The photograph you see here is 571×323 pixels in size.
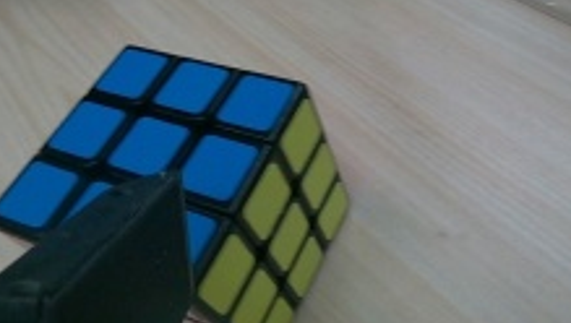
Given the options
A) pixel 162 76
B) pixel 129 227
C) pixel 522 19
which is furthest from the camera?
pixel 522 19

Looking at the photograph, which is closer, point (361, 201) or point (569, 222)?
point (569, 222)

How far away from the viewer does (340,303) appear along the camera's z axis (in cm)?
16.3

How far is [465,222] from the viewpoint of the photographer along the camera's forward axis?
0.165 metres

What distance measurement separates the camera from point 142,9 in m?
0.266

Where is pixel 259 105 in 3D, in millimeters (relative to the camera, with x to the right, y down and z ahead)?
(-6, -13, 138)

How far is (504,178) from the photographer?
17.0cm

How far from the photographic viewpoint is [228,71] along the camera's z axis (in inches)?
5.71

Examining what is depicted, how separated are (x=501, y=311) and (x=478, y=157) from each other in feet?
0.168

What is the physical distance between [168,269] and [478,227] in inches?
4.27

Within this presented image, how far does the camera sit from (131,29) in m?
0.259

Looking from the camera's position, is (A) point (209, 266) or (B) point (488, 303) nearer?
(A) point (209, 266)

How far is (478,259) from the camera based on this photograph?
15.8 centimetres

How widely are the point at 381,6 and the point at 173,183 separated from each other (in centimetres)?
16.5

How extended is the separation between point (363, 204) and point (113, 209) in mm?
110

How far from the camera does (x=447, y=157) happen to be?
7.08 inches

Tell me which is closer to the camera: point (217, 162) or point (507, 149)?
point (217, 162)

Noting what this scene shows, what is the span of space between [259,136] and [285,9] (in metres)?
0.123

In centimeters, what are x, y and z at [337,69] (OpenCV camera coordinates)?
(2.0, -3.5, 21.4)

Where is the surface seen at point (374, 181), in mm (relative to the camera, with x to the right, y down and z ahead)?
(29, 6, 182)

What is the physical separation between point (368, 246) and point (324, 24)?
101 millimetres

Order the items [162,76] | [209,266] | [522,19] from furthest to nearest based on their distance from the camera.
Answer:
[522,19] → [162,76] → [209,266]

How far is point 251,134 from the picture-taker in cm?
13.4
